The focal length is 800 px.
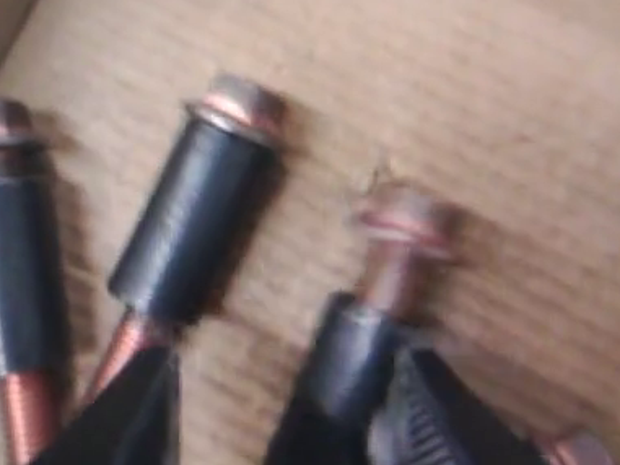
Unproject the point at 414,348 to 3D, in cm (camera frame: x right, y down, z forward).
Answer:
(1.5, 1.7, 12.0)

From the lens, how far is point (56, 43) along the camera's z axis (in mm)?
152

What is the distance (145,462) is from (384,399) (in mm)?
45

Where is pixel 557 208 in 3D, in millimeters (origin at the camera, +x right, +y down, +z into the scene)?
(44, -4, 144)

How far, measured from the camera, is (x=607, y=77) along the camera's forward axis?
144 millimetres

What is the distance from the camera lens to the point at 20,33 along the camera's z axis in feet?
0.500

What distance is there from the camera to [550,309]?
143mm

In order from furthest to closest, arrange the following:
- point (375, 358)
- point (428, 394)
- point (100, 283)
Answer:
1. point (100, 283)
2. point (375, 358)
3. point (428, 394)

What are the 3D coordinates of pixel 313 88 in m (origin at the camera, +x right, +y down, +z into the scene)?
(0.001, -0.027, 0.149)

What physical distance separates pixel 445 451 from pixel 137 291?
6.3cm

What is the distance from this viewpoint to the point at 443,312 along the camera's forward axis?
14.4 centimetres

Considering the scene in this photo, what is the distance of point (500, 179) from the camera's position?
14.5 cm

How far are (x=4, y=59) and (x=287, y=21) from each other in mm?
55

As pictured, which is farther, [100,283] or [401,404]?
[100,283]

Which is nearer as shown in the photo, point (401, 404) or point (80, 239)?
point (401, 404)

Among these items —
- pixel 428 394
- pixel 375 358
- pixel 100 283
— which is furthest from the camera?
pixel 100 283

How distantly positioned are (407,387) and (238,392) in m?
0.046

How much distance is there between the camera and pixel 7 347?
0.135 m

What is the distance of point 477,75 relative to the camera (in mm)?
146

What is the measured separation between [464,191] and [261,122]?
3.9 centimetres

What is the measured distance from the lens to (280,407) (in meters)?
0.146

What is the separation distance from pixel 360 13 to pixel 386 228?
0.139ft

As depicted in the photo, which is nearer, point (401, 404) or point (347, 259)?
point (401, 404)
